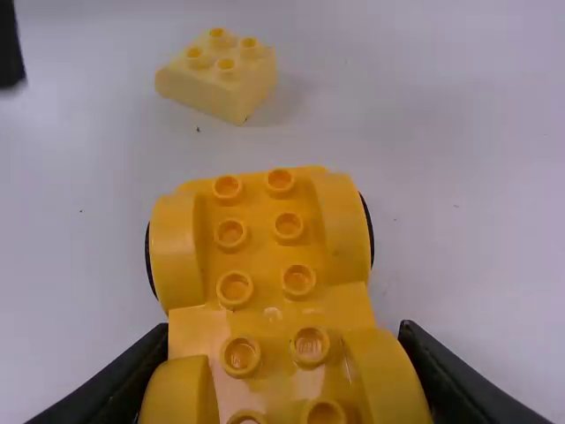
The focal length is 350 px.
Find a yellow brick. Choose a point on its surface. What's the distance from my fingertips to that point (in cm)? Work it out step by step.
Where the fingertips would meet: at (286, 343), depth ≈ 9.5 cm
Yellow brick: at (215, 78), depth ≈ 14.4 cm
Ahead = object depth - fingertip depth = 14.4 - 9.5 = 4.9 cm
Right of the fingertips ≈ -2.9 cm
Down from the fingertips ≈ -9.2 cm
Straight-line distance = sqrt(ahead^2 + right^2 + down^2) = sqrt(4.9^2 + (-2.9)^2 + (-9.2)^2) = 10.8 cm
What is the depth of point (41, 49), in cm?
19.3
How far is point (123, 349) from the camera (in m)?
0.104
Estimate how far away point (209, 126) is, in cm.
15.4
